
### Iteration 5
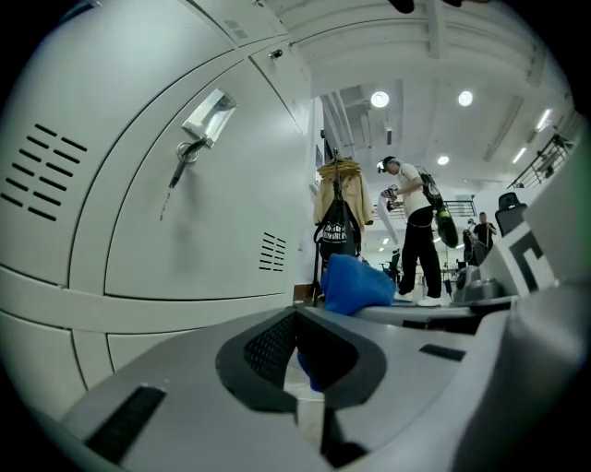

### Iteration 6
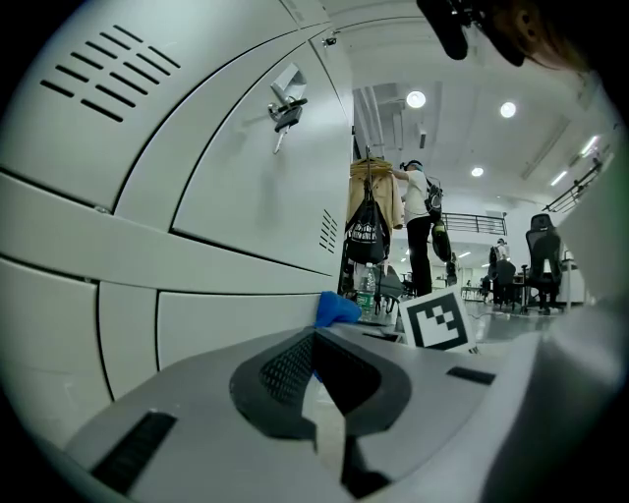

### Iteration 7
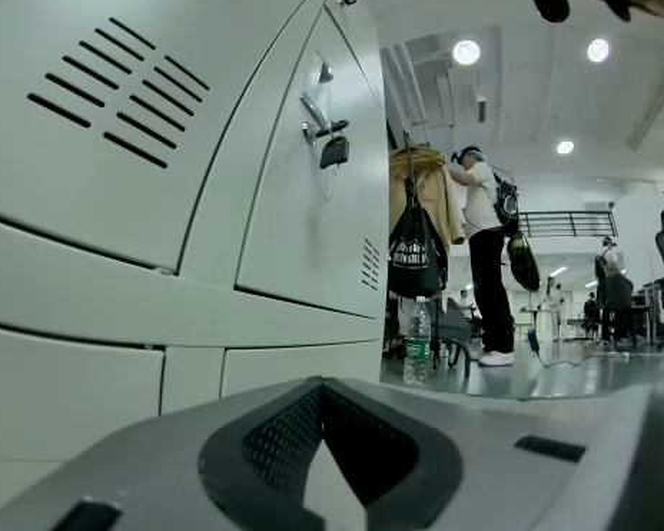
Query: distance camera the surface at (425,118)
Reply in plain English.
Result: Looks like 4.330 m.
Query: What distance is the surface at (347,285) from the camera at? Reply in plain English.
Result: That's 0.227 m.
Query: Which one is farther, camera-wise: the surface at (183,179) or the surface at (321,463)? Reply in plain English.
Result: The surface at (321,463) is deeper.
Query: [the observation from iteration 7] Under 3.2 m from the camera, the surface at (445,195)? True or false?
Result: True
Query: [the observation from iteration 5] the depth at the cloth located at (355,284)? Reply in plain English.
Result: It's 0.099 m away.
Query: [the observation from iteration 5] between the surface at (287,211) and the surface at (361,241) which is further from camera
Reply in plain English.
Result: The surface at (361,241) is farther.
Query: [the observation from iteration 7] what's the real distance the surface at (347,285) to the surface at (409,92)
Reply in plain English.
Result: It comes to 5.410 m.
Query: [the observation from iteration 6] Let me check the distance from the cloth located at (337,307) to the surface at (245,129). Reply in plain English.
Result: Looks like 0.232 m.
